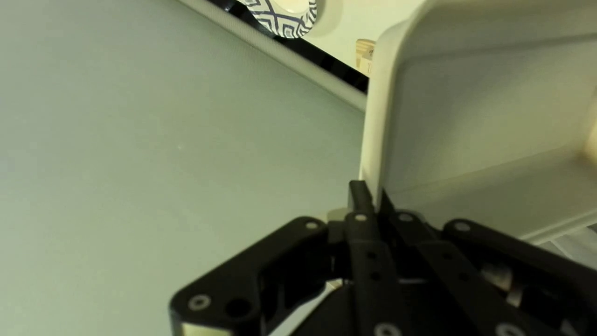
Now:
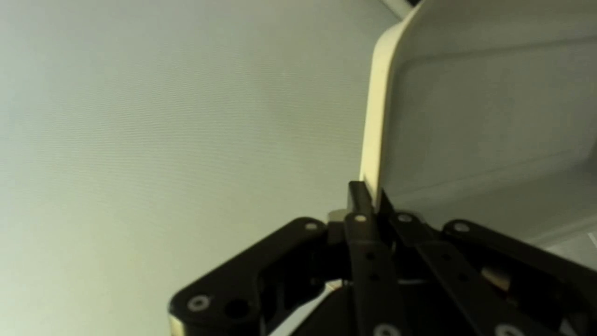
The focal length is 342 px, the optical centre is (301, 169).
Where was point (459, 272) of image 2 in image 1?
on the gripper
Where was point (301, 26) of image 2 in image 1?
[201, 101]
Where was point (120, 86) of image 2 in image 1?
out of view
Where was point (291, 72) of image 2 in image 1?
[203, 149]
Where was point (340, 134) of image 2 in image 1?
[275, 202]
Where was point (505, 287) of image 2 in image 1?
on the gripper
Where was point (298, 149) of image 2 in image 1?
[233, 231]
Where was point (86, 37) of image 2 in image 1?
out of view
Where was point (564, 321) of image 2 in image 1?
on the gripper
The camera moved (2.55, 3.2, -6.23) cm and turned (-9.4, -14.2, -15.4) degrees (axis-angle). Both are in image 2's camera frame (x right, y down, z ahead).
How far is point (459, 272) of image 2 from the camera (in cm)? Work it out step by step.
In image 1: it moves with the camera, so can't triangulate
Estimated depth ≈ 9.1 cm
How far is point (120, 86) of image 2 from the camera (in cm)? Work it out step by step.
In image 1: out of view, so can't triangulate
Estimated depth ≈ 64.3 cm
